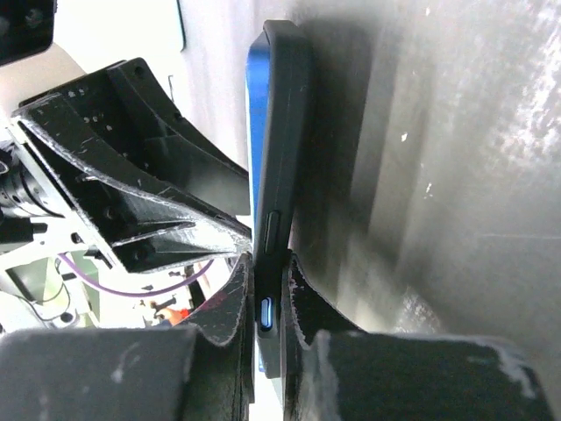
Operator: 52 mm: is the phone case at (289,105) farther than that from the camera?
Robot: yes
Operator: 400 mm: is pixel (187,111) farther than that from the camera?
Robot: yes
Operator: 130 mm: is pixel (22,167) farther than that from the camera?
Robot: yes
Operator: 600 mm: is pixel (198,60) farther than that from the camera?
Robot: no
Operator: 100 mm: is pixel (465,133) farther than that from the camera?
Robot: no
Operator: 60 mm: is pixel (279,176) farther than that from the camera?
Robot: yes
